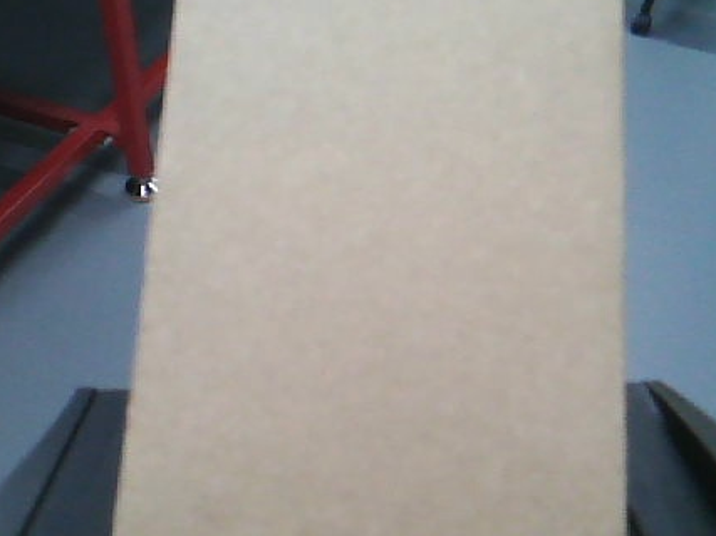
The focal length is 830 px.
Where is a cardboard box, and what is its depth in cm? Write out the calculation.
Position in the image: (386, 223)
Opposite edges: (148, 241), (622, 241)
Apparent size = 622 − 148 = 474 px
True size ≈ 4.6 cm
Depth = focal length × true size ÷ apparent size = 830 × 4.6 ÷ 474 = 8.1 cm
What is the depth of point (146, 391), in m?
0.078
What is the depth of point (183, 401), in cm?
7.8
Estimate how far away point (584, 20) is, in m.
0.086
